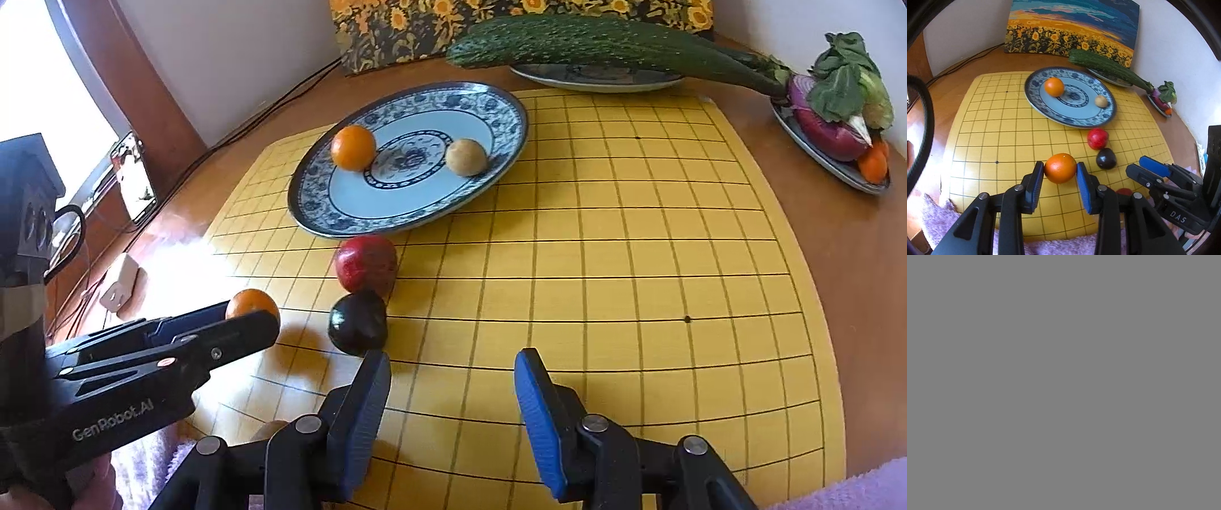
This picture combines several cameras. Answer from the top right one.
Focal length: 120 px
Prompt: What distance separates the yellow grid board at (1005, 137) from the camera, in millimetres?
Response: 151mm

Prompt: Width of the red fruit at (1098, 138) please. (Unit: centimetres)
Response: 2.8cm

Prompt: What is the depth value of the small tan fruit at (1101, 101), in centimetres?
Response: 20.1cm

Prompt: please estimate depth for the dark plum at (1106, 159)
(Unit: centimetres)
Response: 13.9cm

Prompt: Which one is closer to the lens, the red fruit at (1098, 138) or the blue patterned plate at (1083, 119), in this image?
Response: the red fruit

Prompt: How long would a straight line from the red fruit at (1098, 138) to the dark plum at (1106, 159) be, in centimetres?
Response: 2.8cm

